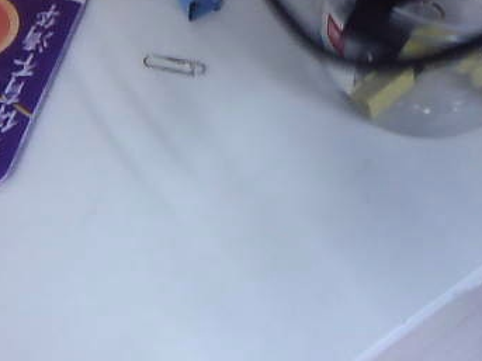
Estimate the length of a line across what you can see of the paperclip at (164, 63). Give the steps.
Physical span ~ 2.9 cm
Edges: (142, 60), (206, 70)
Span in pixels = sqrt((206 - 142)**2 + (70 - 60)**2) = 65 px
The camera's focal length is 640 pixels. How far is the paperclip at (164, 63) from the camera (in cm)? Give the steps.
Depth = focal length * physical span / span in pixels = 640 * 2.9 / 65 = 28.6 cm
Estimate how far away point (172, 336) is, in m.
0.241
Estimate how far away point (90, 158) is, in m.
0.267
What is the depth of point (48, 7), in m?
0.291
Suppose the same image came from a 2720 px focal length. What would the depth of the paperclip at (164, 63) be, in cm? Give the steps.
Depth = focal length * physical span / span in pixels = 2720 * 2.9 / 65 = 121.4 cm
